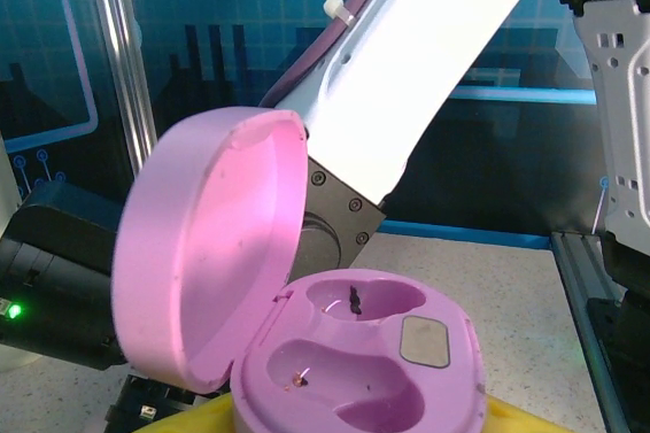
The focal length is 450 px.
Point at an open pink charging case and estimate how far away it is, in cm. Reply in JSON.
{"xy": [365, 407], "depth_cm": 6.9}
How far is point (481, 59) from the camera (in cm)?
63.5
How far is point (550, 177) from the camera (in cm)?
67.7
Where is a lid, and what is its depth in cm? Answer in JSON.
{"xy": [210, 255], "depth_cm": 7.3}
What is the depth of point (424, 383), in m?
0.066
